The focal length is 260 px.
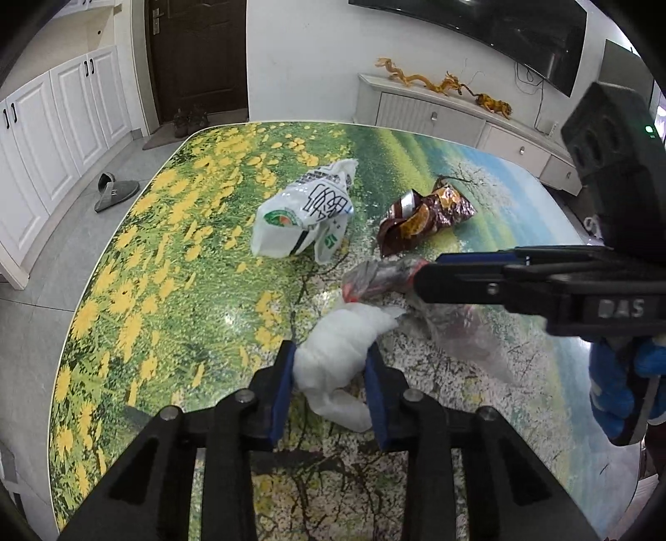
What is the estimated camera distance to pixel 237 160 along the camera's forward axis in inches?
9.78

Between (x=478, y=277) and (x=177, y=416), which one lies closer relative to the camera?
(x=177, y=416)

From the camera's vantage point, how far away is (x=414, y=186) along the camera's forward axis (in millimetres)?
238

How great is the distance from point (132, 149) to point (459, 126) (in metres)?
2.178

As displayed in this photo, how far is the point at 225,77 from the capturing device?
1359 millimetres

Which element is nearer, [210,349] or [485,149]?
[210,349]

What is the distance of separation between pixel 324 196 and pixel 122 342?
16.1 centimetres

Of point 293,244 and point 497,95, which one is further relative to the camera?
point 497,95

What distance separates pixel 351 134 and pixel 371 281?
0.259 m

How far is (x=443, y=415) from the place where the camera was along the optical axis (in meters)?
0.066

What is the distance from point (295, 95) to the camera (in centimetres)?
111.9

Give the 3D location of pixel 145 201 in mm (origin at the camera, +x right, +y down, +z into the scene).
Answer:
(-190, -82, 205)

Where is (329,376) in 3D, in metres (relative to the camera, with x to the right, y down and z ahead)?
(0.000, 0.040, 0.101)

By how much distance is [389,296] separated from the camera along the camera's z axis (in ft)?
0.442

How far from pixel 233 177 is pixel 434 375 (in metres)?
0.242

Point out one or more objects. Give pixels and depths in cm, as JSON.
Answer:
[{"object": "crumpled white wad", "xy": [341, 345], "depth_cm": 10.5}, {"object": "white printed bag", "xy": [299, 212], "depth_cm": 13.6}, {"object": "flower-printed bench", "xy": [125, 291], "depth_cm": 14.5}]

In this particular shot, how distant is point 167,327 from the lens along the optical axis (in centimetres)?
13.4

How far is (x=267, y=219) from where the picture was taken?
0.405 ft
